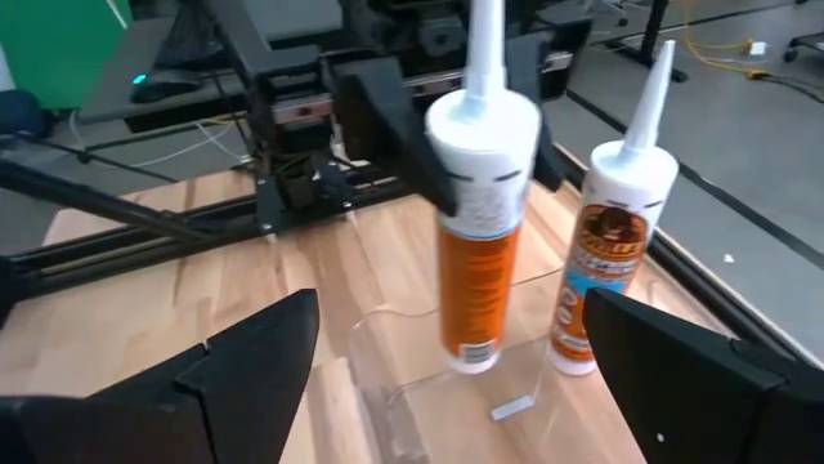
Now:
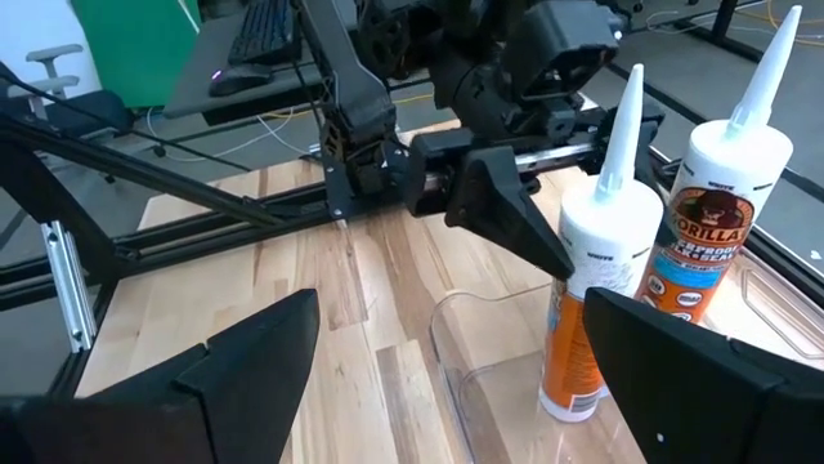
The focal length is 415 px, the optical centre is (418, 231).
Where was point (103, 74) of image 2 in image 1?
[18, 73]
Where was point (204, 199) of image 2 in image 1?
[118, 213]
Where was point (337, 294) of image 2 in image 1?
hidden
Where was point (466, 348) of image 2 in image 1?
[395, 364]
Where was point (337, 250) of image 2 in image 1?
[266, 266]
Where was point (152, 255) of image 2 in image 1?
[57, 275]
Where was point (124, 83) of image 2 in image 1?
[43, 81]
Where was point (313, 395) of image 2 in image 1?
hidden
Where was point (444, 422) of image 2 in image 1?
[370, 442]
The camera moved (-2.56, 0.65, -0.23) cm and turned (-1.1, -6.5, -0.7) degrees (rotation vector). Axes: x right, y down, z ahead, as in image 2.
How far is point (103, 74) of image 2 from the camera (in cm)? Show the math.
In image 1: (18, 73)
Lens distortion: small
Without the rotation = (18, 73) rotated by (1.1, 6.5, 0.7) degrees = (100, 75)
Shift in x = 100 - 103 = -3 px, too small to triangulate
Estimated depth ≈ 271.7 cm
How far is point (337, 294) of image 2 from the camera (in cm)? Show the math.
In image 1: hidden, so can't triangulate
Estimated depth ≈ 48.3 cm
